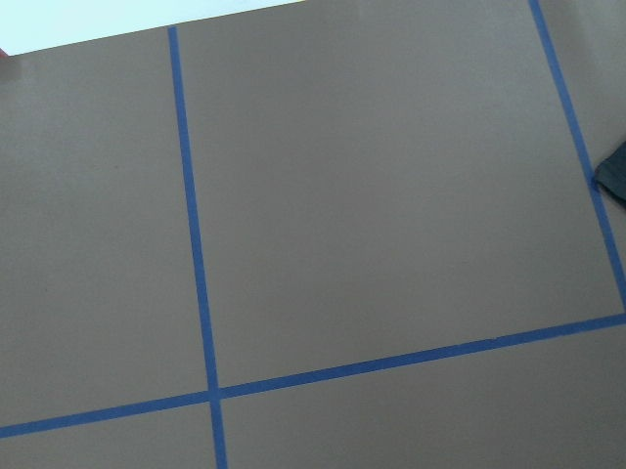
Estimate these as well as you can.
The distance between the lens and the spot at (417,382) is 42 cm.
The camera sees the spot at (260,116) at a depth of 48 cm.
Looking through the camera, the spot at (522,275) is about 44 cm away.
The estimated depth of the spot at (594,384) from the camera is 42 cm.
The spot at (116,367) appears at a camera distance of 43 cm.
